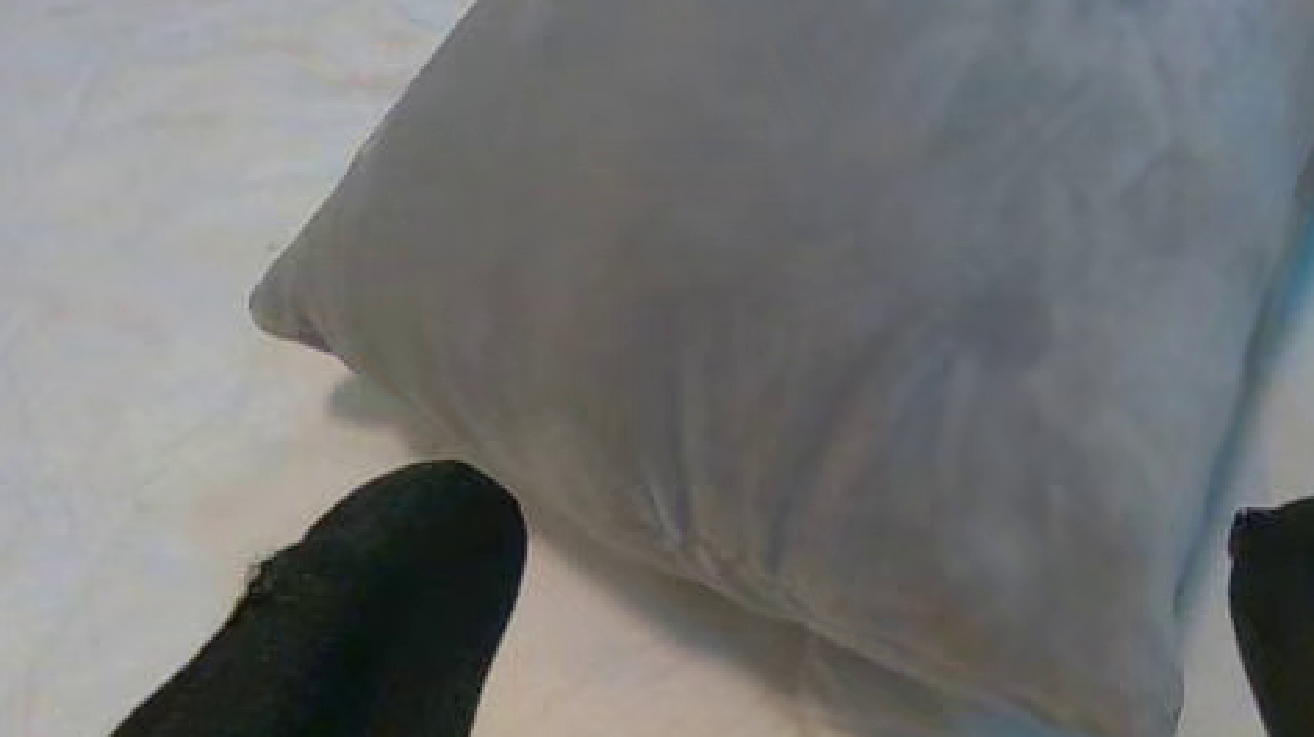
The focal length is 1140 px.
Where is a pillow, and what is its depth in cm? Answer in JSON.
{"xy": [824, 231], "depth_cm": 18.8}
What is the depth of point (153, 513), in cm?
34.6
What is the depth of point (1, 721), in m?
0.311
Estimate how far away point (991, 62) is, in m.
0.193
